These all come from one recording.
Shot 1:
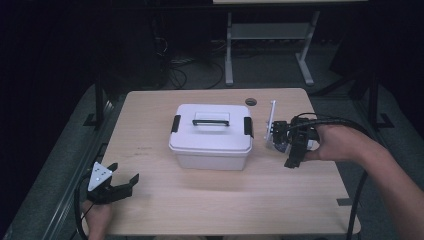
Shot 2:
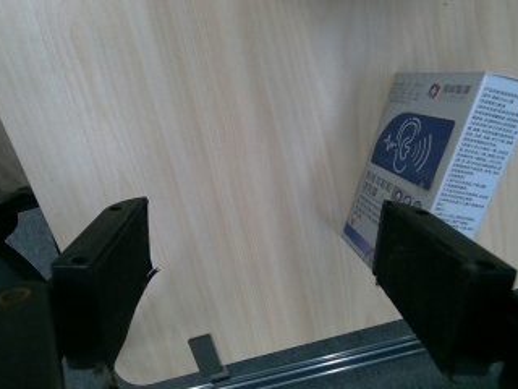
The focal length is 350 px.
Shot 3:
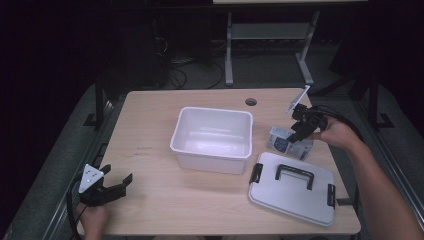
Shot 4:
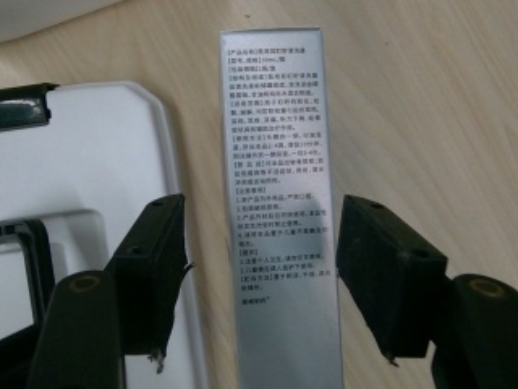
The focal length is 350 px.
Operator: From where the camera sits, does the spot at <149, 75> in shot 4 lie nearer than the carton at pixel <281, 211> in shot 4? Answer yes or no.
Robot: no
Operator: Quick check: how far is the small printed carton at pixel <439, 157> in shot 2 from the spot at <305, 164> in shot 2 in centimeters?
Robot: Taking depth into account, the small printed carton at pixel <439, 157> in shot 2 and the spot at <305, 164> in shot 2 are 9.7 cm apart.
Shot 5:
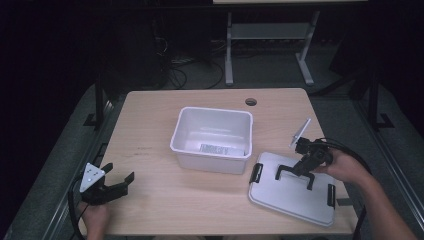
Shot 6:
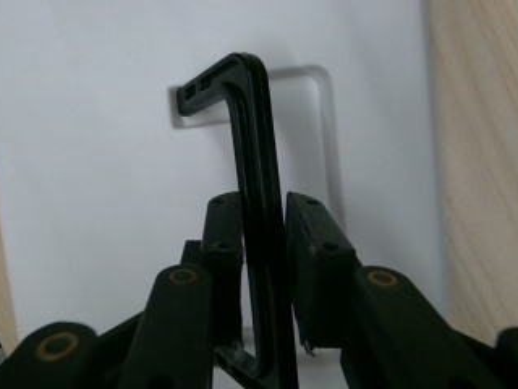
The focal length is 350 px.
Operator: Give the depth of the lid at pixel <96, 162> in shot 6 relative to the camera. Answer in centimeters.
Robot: The camera is separated from the lid at pixel <96, 162> in shot 6 by 13.6 cm.
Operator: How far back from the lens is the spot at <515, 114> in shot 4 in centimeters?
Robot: The spot at <515, 114> in shot 4 sits 22.6 cm from the camera.
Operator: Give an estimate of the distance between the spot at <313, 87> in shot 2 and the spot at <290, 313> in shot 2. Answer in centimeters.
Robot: Straight-line distance, the spot at <313, 87> in shot 2 to the spot at <290, 313> in shot 2: 19.8 cm.
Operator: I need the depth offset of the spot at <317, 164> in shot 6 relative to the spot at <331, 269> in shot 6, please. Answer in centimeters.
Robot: Taking the spot at <331, 269> in shot 6 as the reference, the spot at <317, 164> in shot 6 is farther away by 6.3 cm.
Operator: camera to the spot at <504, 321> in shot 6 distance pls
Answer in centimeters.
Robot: The distance between the lens and the spot at <504, 321> in shot 6 is 15.7 cm.
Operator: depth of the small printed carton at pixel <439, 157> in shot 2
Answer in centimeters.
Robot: Seen from the camera, the small printed carton at pixel <439, 157> in shot 2 lies at a depth of 20.8 cm.
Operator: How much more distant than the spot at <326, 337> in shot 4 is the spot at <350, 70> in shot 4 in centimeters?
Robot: Relative to the camera, the spot at <350, 70> in shot 4 is deeper than the spot at <326, 337> in shot 4 by 9.4 cm.
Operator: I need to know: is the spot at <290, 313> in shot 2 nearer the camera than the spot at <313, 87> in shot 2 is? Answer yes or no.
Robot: no
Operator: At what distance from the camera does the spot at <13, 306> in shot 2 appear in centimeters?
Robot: The camera sees the spot at <13, 306> in shot 2 at a depth of 5.8 cm.
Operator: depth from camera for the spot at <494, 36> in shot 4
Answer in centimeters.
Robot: The z-distance from the camera to the spot at <494, 36> in shot 4 is 22.5 cm.
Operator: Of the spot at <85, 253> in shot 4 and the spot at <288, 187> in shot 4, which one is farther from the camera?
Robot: For the spot at <288, 187> in shot 4 versus the spot at <85, 253> in shot 4, the deeper object is the spot at <85, 253> in shot 4.
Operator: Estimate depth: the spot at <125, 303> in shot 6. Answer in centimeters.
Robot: As far as I can tell, the spot at <125, 303> in shot 6 is 14.9 cm from the camera.
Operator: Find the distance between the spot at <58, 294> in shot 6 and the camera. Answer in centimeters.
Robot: As far as I can tell, the spot at <58, 294> in shot 6 is 15.1 cm from the camera.
